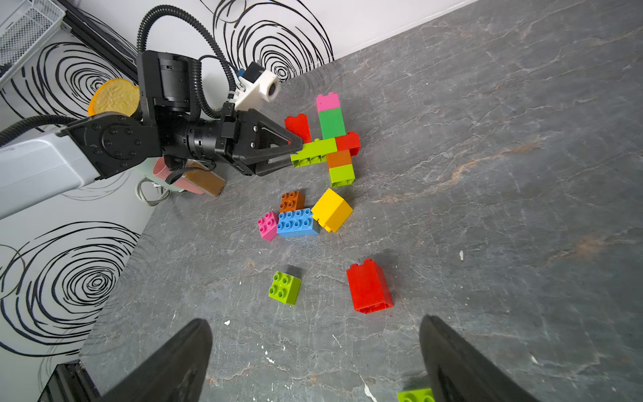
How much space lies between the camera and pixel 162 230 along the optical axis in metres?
0.580

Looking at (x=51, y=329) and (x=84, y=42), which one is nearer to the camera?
(x=51, y=329)

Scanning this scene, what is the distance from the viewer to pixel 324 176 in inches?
14.27

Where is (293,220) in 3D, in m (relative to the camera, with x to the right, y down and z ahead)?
(-0.031, 0.028, 0.329)

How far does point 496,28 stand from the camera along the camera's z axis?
0.310 meters

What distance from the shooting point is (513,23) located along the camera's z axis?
0.981 feet

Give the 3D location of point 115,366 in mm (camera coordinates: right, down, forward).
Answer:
(-389, 301, 436)

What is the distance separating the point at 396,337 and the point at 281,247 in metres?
0.192

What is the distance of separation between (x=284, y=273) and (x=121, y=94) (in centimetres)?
49.7

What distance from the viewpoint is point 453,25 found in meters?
0.353

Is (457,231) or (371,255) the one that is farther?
(371,255)

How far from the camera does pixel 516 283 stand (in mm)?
190

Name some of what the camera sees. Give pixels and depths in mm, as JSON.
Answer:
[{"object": "loose red brick", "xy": [369, 287], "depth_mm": 220}, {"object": "table", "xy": [487, 208], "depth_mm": 225}]

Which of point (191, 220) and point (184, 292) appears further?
point (191, 220)

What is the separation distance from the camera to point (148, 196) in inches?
25.46

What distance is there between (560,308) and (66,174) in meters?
0.467

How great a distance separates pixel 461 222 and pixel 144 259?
0.676 meters

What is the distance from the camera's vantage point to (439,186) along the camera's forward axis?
26.0 centimetres
